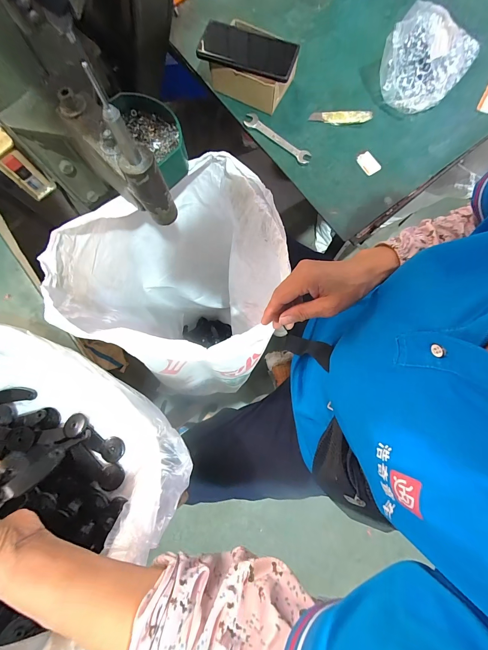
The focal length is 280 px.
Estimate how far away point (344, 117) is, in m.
0.538
